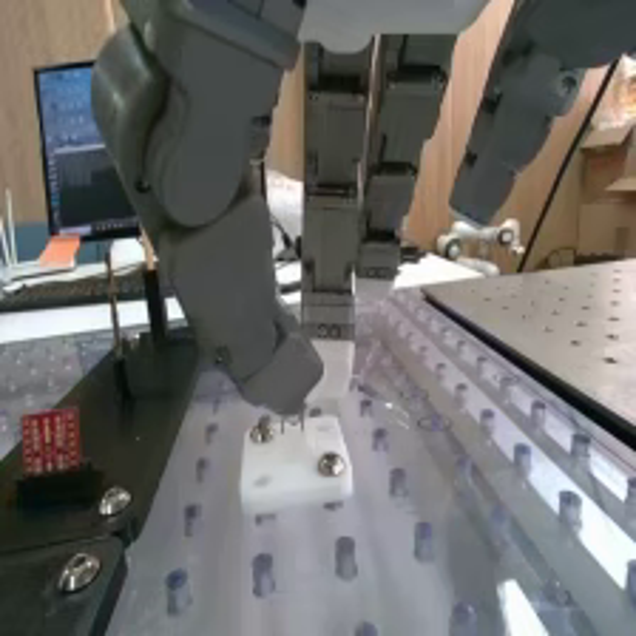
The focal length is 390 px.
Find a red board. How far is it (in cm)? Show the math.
Pixel: (52, 444)
Endpoints: (25, 443), (78, 439)
Span in the image = √((78 − 25)² + (443 − 439)²) = 53 px
Actual span ≈ 1.9 cm
Depth = focal length × actual span / span in the image = 390 × 1.9 / 53 = 14.0 cm
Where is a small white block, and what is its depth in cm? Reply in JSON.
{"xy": [291, 486], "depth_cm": 13.2}
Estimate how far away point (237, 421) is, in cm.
18.6
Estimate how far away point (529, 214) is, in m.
2.73
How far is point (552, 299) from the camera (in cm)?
31.2
